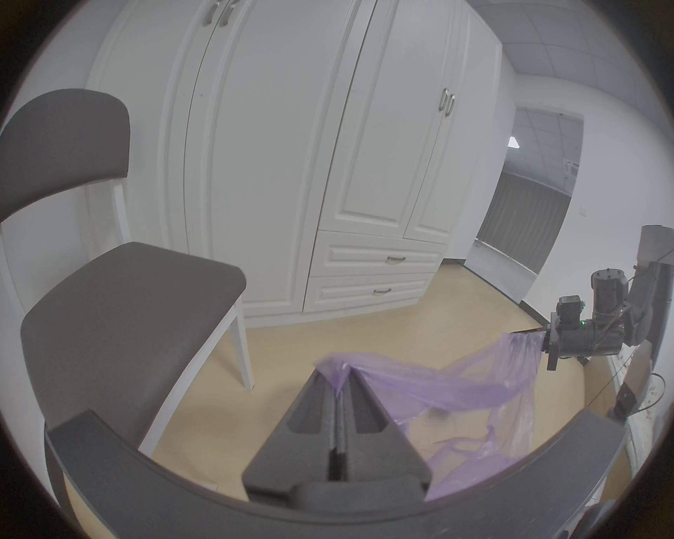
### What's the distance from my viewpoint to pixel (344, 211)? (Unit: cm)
Looks like 59.3 centimetres.

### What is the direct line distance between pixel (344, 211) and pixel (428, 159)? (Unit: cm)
Roughly 40.9 centimetres in a straight line.

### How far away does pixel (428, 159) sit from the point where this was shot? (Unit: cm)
Maybe 60.3 centimetres.

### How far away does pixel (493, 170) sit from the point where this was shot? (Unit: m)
About 1.608 metres.

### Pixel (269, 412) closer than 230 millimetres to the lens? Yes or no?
no

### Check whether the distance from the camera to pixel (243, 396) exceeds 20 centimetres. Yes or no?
yes

